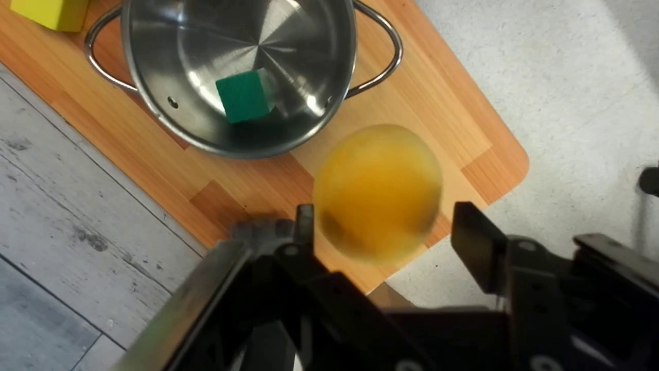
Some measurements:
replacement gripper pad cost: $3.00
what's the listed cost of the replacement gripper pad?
$3.00
Estimate the camera's range to the steel pot at pixel <242, 139>. In centimetres, please. Format: JSON
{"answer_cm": 25.4}
Of pixel <539, 182> and the green block at pixel <244, 97>, which has the smaller depth? Format: JSON
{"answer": "green block at pixel <244, 97>"}
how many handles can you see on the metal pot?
There are two handles visible on the pot.
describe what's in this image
A gripper's dark fingers are near a blurry yellow round object over a wooden board, with a metal pot holding a green block and a yellow object at the top left corner.
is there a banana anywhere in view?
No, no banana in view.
Could you work out the distance between the steel pot at pixel <242, 139> and the green block at pixel <244, 97>? In centimetres, please. Format: JSON
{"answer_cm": 2.8}
